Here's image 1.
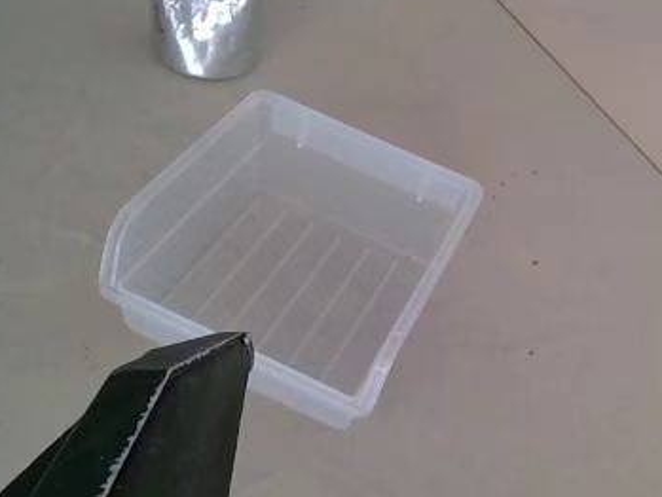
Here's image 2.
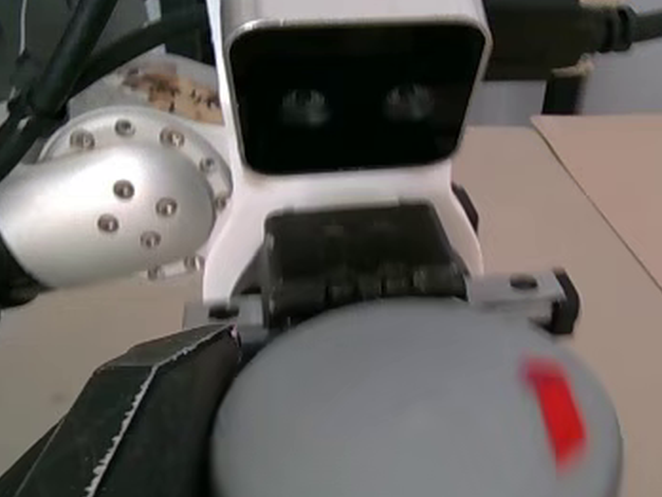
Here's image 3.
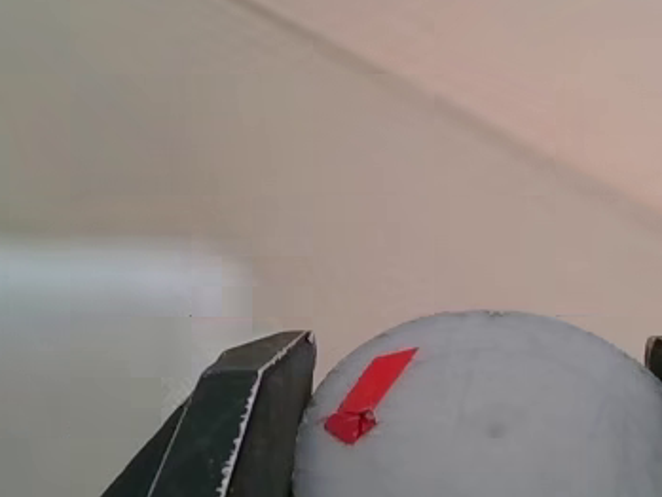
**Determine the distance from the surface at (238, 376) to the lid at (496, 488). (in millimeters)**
29 mm

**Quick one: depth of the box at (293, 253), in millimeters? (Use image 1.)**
317 mm

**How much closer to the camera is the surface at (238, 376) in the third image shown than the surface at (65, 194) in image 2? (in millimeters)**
134 mm

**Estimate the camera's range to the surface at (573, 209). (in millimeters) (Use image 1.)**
363 mm

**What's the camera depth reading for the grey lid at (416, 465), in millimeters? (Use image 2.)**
77 mm

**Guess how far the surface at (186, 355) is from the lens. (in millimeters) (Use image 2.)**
83 mm

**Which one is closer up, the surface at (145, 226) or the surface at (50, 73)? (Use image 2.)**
the surface at (50, 73)

